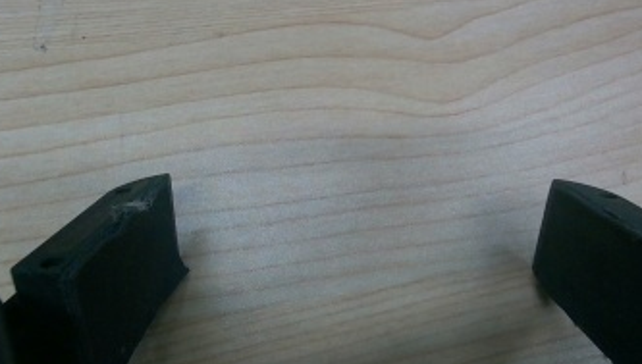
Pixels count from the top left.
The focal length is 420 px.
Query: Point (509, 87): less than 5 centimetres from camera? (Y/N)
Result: N
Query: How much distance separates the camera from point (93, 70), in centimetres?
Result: Its depth is about 12.2 centimetres.
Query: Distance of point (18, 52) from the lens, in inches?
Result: 4.9 inches, roughly.
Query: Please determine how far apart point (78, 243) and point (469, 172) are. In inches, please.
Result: They're about 3.5 inches apart.
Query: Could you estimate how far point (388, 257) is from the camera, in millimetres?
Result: It's 99 millimetres away.
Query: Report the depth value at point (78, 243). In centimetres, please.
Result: Depth: 6.2 centimetres.
